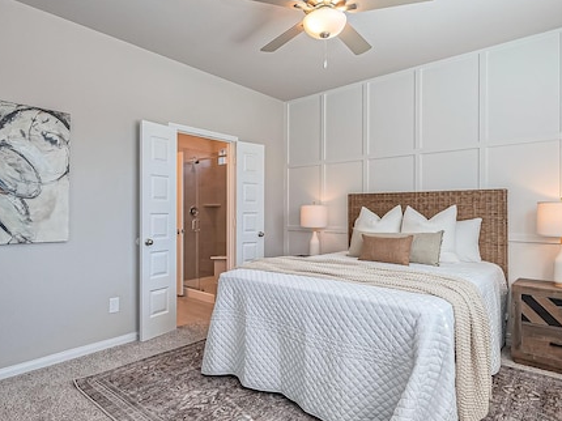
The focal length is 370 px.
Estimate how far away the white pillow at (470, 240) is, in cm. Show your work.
Edges: (470, 218), (469, 262)
True size ~ 38.9 cm
Apparent size = sqrt((470 - 469)**2 + (262 - 218)**2) = 44 px
Distance = focal length * true size / apparent size = 370 * 38.9 / 44 = 327.1 cm
